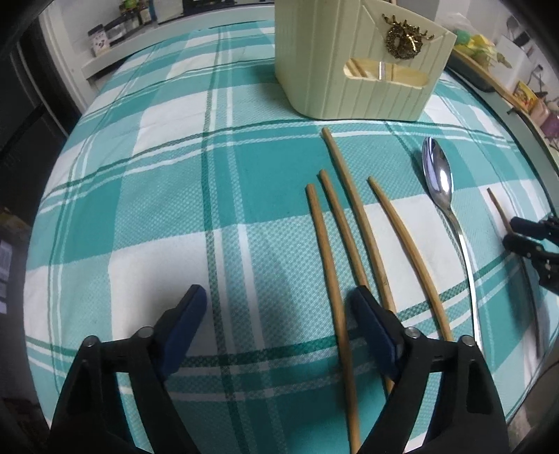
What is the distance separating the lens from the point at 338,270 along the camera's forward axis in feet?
0.391

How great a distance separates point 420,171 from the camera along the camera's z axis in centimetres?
15.2

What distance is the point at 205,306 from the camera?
107mm

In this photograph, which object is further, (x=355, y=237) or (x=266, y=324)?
(x=355, y=237)

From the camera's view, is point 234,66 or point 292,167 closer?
point 292,167

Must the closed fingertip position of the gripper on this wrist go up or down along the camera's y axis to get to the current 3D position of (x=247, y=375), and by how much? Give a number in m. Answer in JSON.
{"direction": "down", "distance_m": 0.041}

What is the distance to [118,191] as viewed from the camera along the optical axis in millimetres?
143

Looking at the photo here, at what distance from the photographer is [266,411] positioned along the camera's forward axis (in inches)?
3.38

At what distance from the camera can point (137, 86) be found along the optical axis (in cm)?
23.1

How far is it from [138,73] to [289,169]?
0.387 metres

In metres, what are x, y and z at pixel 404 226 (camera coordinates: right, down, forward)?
(0.085, -0.003, 0.127)

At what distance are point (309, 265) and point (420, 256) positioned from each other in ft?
0.247

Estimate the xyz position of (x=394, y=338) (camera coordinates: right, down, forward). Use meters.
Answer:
(0.046, 0.042, 0.068)

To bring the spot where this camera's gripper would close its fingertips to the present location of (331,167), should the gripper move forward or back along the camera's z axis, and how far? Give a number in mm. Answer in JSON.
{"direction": "forward", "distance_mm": 19}

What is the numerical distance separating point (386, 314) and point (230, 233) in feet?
0.316

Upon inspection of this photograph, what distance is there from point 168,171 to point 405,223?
7.08 inches

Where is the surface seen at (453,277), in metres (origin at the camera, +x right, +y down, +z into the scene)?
(0.125, 0.033, 0.114)

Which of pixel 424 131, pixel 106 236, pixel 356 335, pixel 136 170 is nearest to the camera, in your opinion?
pixel 356 335

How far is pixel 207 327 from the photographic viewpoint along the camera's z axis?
0.106 m

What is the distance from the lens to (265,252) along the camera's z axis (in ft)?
0.405

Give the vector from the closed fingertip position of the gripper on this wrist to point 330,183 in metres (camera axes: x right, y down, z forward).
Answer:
(0.036, -0.067, 0.010)

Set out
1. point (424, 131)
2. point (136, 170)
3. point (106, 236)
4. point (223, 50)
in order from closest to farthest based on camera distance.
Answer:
point (106, 236)
point (136, 170)
point (424, 131)
point (223, 50)

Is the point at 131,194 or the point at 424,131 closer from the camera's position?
the point at 131,194

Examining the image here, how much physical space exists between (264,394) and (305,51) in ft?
0.742

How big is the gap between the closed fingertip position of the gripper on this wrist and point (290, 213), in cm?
4.6

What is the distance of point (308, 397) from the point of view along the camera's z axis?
9.0 centimetres

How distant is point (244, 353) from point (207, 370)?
25 millimetres
